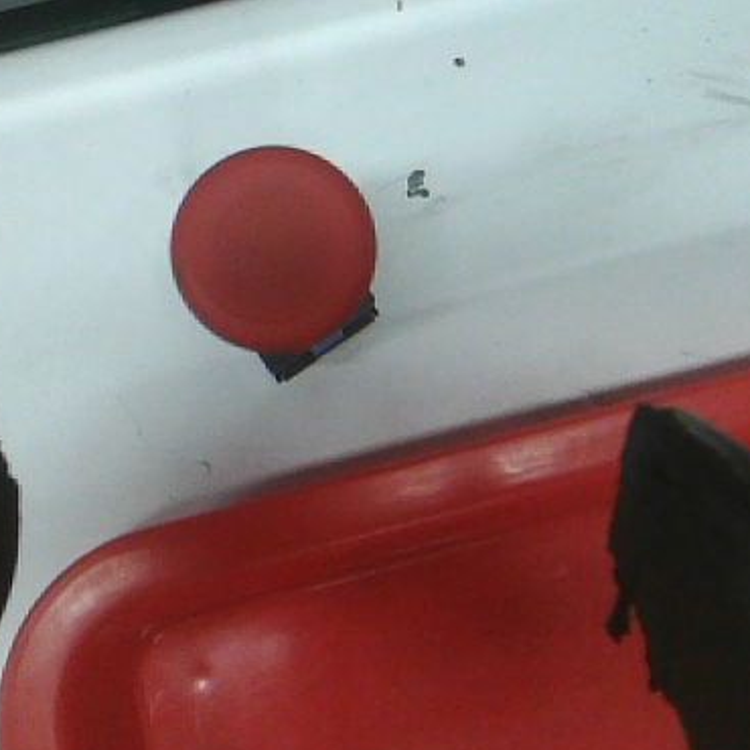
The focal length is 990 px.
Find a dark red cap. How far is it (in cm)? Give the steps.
Location: (274, 230)
Edges: (218, 165), (331, 334)
Span in pixels = sqrt((331 - 218)^2 + (334 - 165)^2) = 203 px
Physical span: about 3.8 cm
Distance = focal length * physical span / span in pixels = 990 * 3.8 / 203 = 18.5 cm
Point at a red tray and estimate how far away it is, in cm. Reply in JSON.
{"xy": [392, 619], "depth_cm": 23.6}
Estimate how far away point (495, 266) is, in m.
0.25
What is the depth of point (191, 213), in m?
0.18
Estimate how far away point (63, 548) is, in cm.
23.9
